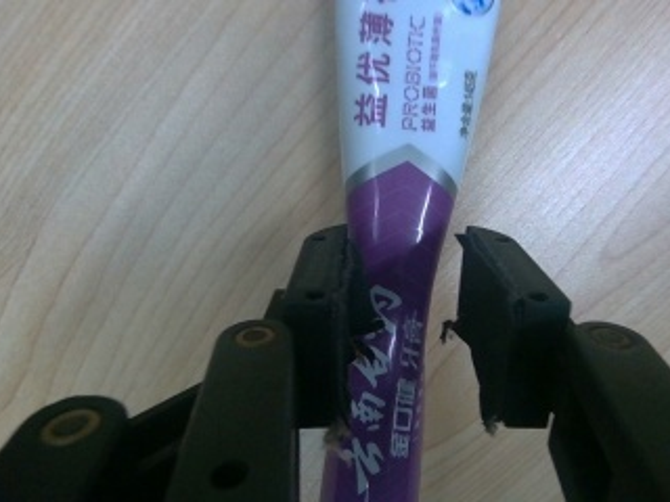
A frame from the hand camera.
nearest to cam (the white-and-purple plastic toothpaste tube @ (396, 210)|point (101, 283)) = white-and-purple plastic toothpaste tube @ (396, 210)
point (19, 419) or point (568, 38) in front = point (568, 38)
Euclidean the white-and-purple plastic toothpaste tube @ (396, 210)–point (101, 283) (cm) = 9.8
